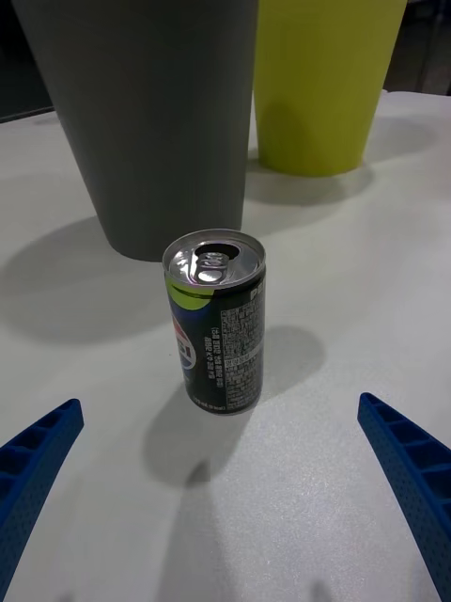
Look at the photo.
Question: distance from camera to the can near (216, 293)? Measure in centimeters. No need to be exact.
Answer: 17 centimeters or so.

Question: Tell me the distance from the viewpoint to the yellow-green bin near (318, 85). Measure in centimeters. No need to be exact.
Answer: Maybe 44 centimeters.

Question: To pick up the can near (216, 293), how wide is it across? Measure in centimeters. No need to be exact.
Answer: I'd estimate 5 centimeters.

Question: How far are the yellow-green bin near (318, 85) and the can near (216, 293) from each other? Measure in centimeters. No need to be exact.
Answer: My estimate is 38 centimeters.

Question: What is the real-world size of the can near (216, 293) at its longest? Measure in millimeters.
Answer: Around 112 millimeters long.

